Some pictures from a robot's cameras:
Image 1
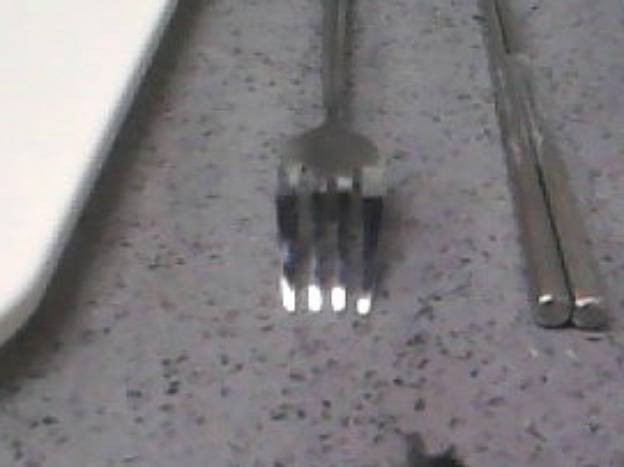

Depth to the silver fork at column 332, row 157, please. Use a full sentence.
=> The silver fork at column 332, row 157 lies at roughly 24 centimetres from the camera.
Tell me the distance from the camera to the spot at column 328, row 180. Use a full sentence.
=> From the viewpoint of this photo, the spot at column 328, row 180 is 24 centimetres away.
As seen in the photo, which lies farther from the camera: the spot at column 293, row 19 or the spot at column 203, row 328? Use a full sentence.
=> Of the spot at column 293, row 19 and the spot at column 203, row 328, the camera is farther from the spot at column 293, row 19.
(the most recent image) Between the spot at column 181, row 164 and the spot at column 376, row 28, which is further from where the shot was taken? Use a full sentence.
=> Seen from the camera, of the spot at column 376, row 28 and the spot at column 181, row 164 the further one is the spot at column 376, row 28.
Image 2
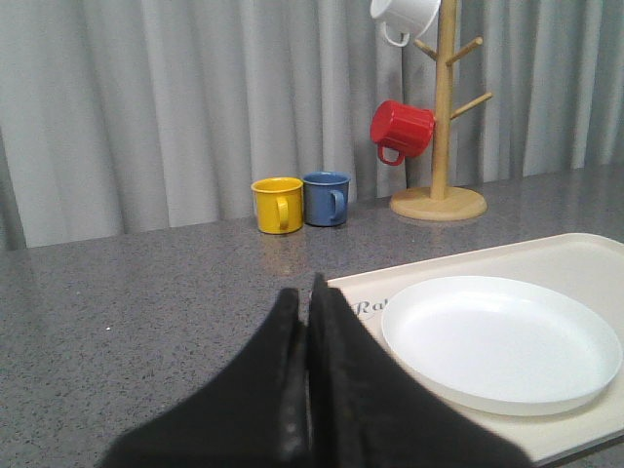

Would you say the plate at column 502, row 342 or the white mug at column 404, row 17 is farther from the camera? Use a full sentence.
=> Out of the plate at column 502, row 342 and the white mug at column 404, row 17, the one further from the camera is the white mug.
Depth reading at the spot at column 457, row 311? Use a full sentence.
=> From the look of it, the spot at column 457, row 311 is 46 centimetres from the camera.
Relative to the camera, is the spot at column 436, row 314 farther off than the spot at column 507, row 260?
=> no
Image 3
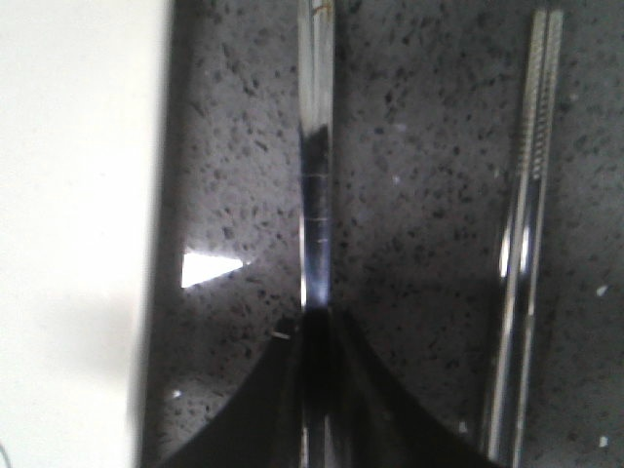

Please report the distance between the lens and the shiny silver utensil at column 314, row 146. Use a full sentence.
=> The z-distance from the camera to the shiny silver utensil at column 314, row 146 is 12 centimetres.
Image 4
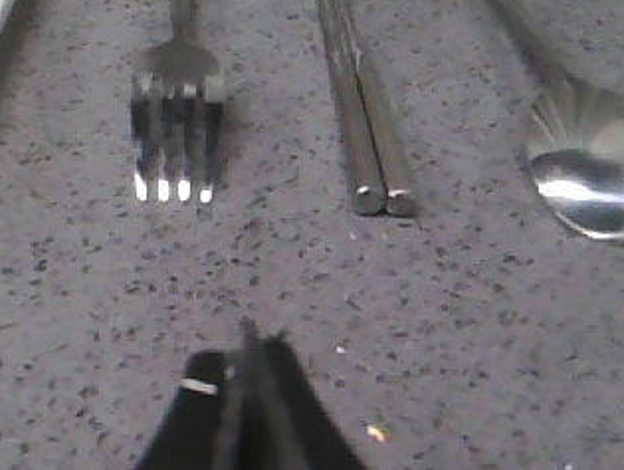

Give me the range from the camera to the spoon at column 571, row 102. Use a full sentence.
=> The distance between the camera and the spoon at column 571, row 102 comes out to 27 centimetres.
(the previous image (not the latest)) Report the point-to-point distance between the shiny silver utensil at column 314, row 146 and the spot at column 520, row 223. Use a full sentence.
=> The shiny silver utensil at column 314, row 146 and the spot at column 520, row 223 are 6 centimetres apart.
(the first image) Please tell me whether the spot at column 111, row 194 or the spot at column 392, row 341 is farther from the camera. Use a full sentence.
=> From the camera's viewpoint, the farther of the spot at column 111, row 194 and the spot at column 392, row 341 is the spot at column 111, row 194.
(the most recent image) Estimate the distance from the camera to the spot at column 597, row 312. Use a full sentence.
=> Measured from the camera, the spot at column 597, row 312 is 21 centimetres away.
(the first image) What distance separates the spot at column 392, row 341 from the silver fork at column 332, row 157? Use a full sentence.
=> The real-world distance between the spot at column 392, row 341 and the silver fork at column 332, row 157 is approximately 5 centimetres.
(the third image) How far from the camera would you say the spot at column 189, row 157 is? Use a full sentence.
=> Along the camera's viewing axis, the spot at column 189, row 157 is 13 centimetres out.
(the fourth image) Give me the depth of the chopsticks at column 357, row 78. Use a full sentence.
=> The range from the camera to the chopsticks at column 357, row 78 is 26 centimetres.
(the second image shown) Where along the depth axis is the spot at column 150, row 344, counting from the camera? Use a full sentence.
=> The spot at column 150, row 344 is at a depth of 45 centimetres.
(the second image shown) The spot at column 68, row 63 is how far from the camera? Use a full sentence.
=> The range from the camera to the spot at column 68, row 63 is 65 centimetres.
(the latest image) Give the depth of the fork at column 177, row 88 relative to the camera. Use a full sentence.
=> The distance between the camera and the fork at column 177, row 88 comes out to 24 centimetres.
